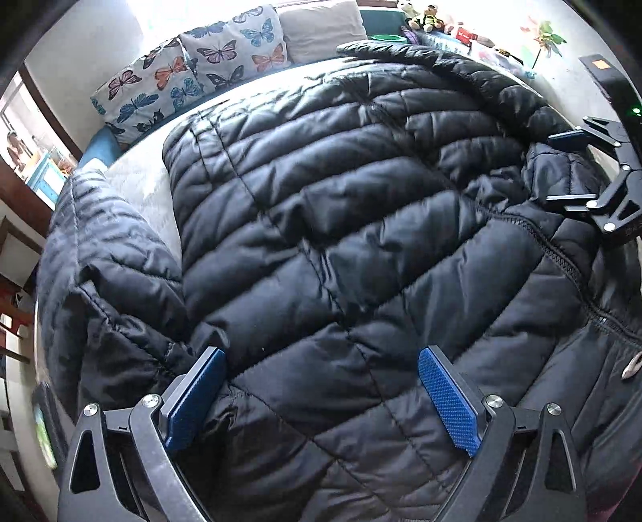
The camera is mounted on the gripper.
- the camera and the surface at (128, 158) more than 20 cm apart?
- Yes.
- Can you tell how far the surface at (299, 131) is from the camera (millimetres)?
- The surface at (299, 131) is at a depth of 167 mm.
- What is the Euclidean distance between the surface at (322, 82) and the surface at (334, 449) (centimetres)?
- The segment joining the surface at (322, 82) and the surface at (334, 449) has a length of 30.3 cm.
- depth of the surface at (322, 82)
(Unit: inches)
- The camera sees the surface at (322, 82) at a depth of 7.8 in.
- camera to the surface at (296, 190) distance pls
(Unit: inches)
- In camera coordinates, the surface at (296, 190) has a depth of 5.7 in.
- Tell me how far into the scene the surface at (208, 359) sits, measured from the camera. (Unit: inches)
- The z-distance from the camera to the surface at (208, 359) is 3.7 in.
